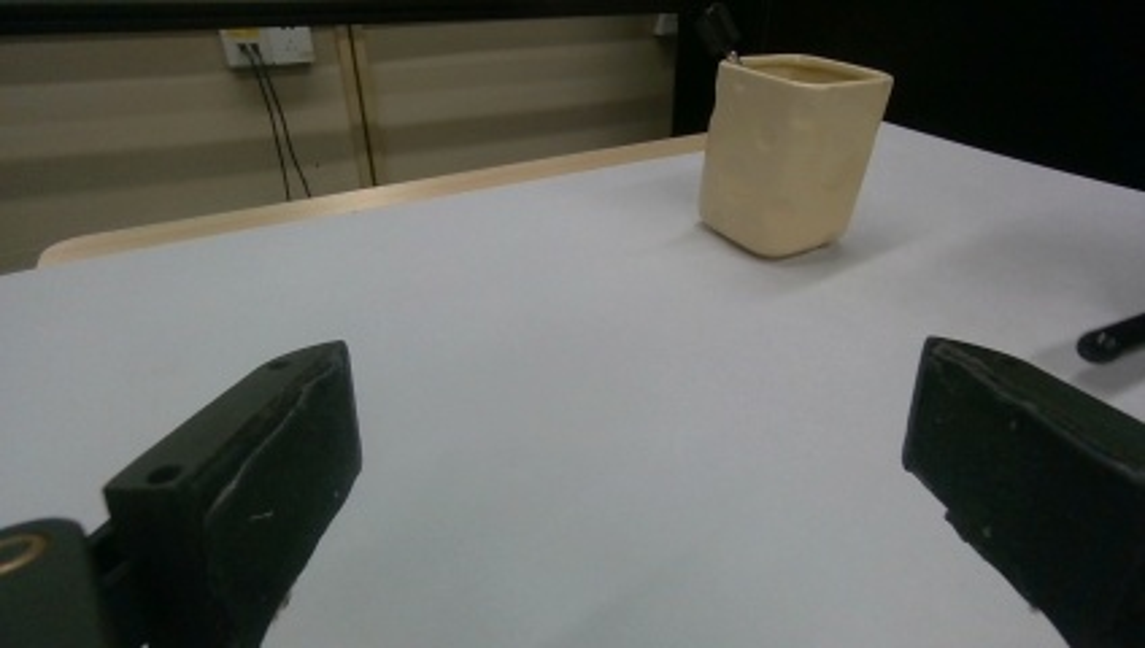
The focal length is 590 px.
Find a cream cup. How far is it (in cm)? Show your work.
Position in the image: (789, 149)
Edge pixels: (709, 139), (865, 172)
Apparent size = √((865 - 709)² + (172 - 139)²) = 159 px
True size ≈ 9.8 cm
Distance from the camera = focal length · true size / apparent size = 590 · 9.8 / 159 = 36.4 cm
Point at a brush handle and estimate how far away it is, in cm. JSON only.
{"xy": [1113, 336], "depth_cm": 27.7}
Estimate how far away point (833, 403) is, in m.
0.264
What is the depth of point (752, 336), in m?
0.307
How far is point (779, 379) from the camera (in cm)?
27.8
